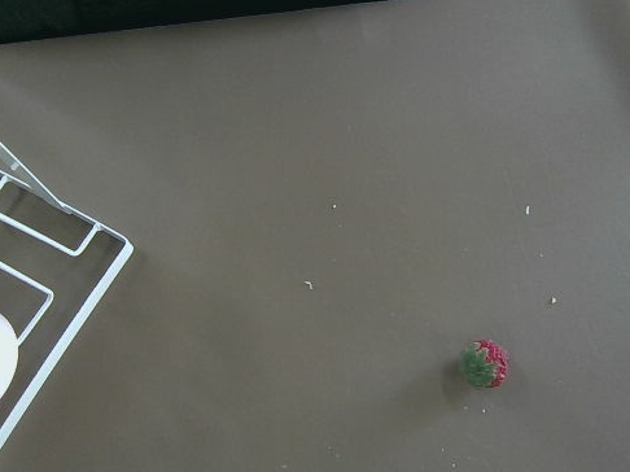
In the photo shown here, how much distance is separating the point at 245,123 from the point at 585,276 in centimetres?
28.1

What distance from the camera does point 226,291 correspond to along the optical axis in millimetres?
428

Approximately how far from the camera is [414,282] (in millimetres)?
434

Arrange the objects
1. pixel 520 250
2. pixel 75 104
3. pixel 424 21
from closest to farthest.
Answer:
1. pixel 520 250
2. pixel 75 104
3. pixel 424 21

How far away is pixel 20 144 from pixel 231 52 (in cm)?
17.6

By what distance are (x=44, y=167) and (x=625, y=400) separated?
450 mm

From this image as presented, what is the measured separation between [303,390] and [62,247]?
0.615ft

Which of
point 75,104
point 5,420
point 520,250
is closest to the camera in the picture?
point 5,420

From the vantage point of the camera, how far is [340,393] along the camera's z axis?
15.98 inches

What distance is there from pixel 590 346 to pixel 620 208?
0.374ft

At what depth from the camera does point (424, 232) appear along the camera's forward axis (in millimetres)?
447

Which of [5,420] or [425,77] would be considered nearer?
[5,420]

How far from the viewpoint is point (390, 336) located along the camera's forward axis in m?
0.420

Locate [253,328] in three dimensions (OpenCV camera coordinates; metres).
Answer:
(-0.043, 0.065, 0.420)

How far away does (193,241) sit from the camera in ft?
1.445

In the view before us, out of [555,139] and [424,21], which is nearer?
[555,139]

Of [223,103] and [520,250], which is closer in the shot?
[520,250]

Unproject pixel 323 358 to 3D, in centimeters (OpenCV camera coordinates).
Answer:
(0.6, 8.5, 41.4)

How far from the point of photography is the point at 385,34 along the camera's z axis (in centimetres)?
50.5

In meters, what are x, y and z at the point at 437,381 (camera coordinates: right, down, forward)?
(0.085, 0.101, 0.410)

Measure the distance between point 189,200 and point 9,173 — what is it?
0.132 meters

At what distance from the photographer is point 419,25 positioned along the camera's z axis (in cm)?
50.9

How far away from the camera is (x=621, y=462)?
39.4cm
